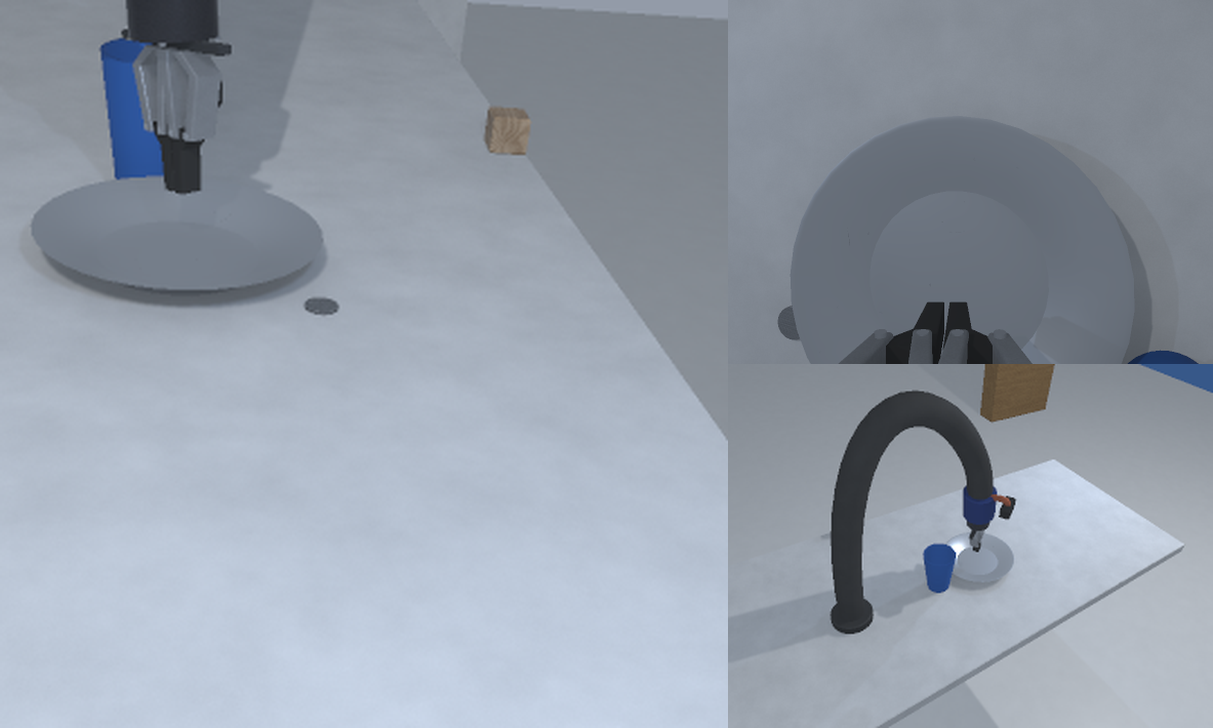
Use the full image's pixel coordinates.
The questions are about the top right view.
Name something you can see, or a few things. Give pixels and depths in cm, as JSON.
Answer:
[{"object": "plate", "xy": [964, 244], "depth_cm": 20.5}, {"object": "coin", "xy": [788, 324], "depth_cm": 22.4}]

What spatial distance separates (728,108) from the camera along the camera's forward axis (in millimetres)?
231

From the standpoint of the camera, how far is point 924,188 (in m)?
0.21

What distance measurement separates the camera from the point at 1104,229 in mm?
179

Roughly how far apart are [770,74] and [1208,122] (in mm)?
260

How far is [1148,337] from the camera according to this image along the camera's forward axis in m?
0.20

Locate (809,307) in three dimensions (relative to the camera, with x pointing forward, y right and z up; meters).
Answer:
(0.204, -0.094, -0.073)

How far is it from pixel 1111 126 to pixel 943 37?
10.9 cm

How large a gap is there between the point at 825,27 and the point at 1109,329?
0.783 ft

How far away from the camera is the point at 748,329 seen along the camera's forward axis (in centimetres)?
23.1

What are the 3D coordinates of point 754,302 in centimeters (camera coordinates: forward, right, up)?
(23.0, -14.2, -7.9)

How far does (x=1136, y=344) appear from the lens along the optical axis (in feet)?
0.64

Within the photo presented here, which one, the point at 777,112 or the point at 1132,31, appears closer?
the point at 1132,31

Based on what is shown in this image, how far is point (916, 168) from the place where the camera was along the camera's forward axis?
0.660 feet

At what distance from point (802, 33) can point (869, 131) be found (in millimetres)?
76

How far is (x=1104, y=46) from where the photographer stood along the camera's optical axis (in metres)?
0.20

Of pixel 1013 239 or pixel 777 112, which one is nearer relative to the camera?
pixel 1013 239
